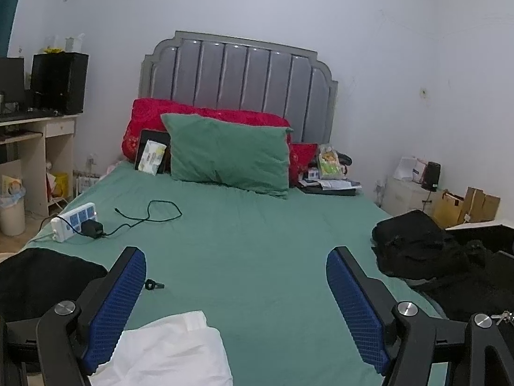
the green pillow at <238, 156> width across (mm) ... 320
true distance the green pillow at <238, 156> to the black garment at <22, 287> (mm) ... 1169
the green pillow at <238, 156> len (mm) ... 630
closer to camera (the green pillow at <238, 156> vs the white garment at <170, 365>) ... white garment
